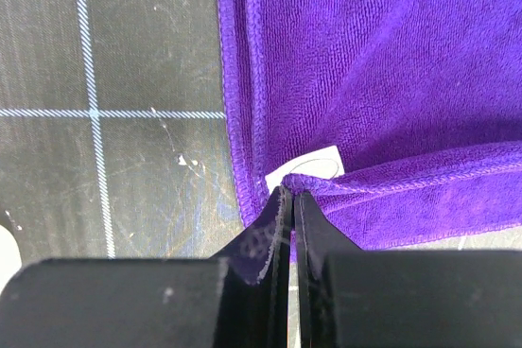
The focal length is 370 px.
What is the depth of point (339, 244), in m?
0.089
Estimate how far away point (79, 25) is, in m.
0.139
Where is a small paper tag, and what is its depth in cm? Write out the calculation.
Location: (321, 163)
Edge pixels: (267, 182), (341, 159)
Apparent size = sqrt((341 - 267)**2 + (182 - 159)**2) = 77 px
True size ~ 3.8 cm
Distance = focal length * true size / apparent size = 370 * 3.8 / 77 = 18.3 cm
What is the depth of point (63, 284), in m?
0.033
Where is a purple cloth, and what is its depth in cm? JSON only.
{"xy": [435, 51], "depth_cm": 17.6}
